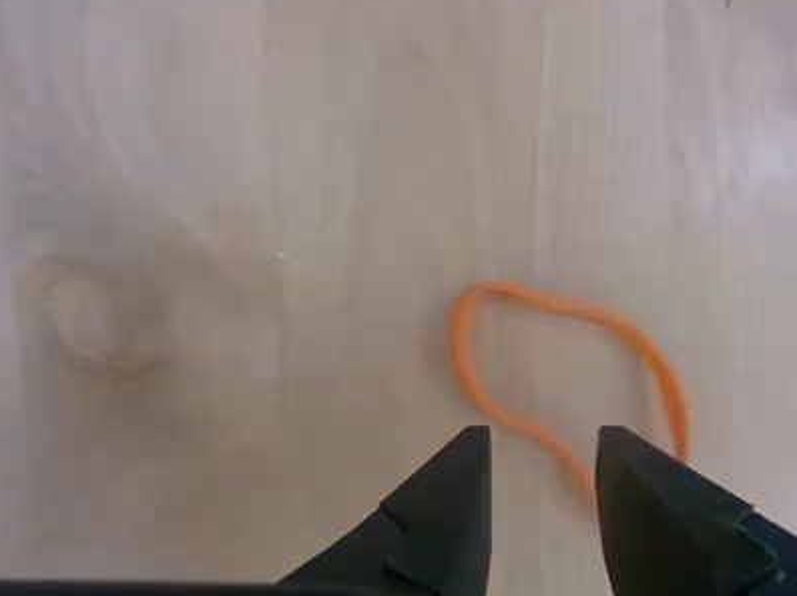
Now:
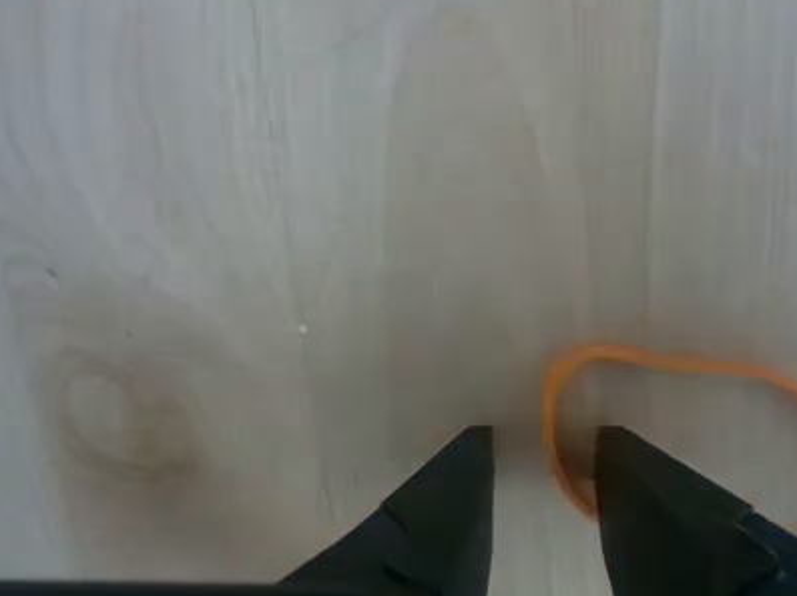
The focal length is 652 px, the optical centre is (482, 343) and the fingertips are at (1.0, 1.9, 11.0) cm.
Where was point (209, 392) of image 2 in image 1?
[192, 303]
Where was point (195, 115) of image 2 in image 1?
[209, 77]
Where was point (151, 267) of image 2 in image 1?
[155, 190]
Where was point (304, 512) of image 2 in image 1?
[261, 423]
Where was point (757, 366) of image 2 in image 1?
[597, 307]
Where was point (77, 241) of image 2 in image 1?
[88, 162]
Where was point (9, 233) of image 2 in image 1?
[22, 149]
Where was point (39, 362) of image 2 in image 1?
[28, 264]
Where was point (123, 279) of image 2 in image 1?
[129, 198]
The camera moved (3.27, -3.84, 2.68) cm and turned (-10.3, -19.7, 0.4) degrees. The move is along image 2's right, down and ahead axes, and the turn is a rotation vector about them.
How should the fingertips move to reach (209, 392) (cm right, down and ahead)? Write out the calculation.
Same point in image 1: (192, 303)
Lens distortion: small
With the camera's turn undone = (192, 303) rotated by (10.3, 19.7, -0.4) degrees = (429, 191)
Parallax in x = 429 - 209 = 220 px
Pixels from centre = 429 - 482 = -53 px
Depth = (focal length * move right - pixels from centre * move ahead) / parallax = (652 * 3.27 - (-53) * 2.68) / 220 = (2132.04 - (-142.04)) / 220 = 2274.08 / 220 = 10.3 cm
Right of the camera = (x - centre x) * depth / focal length = (209 - 482) * 10.3 / 652 = -4.3 cm
Down from the camera = (y - centre y) * depth / focal length = (392 - 343) * 10.3 / 652 = 0.8 cm
Offset = (right, down, depth) - fingertips = (-4.3, 0.8, 10.3) - (1.0, 1.9, 11.0) = (-5.3, -1.1, -0.7) cm
Is that point where the fingertips would close? no
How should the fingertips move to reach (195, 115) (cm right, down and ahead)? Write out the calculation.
Same point in image 1: (209, 77)
Lens distortion: small
With the camera's turn undone = (209, 77) rotated by (10.3, 19.7, -0.4) degrees = (433, -42)
Parallax in x = 433 - 195 = 238 px
Pixels from centre = 433 - 482 = -49 px
Depth = (focal length * move right - pixels from centre * move ahead) / parallax = (652 * 3.27 - (-49) * 2.68) / 238 = (2132.04 - (-131.32)) / 238 = 2263.36 / 238 = 9.5 cm
Right of the camera = (x - centre x) * depth / focal length = (195 - 482) * 9.5 / 652 = -4.2 cm
Down from the camera = (y - centre y) * depth / focal length = (115 - 343) * 9.5 / 652 = -3.3 cm
Offset = (right, down, depth) - fingertips = (-4.2, -3.3, 9.5) - (1.0, 1.9, 11.0) = (-5.2, -5.2, -1.5) cm
Is that point where the fingertips would close? no
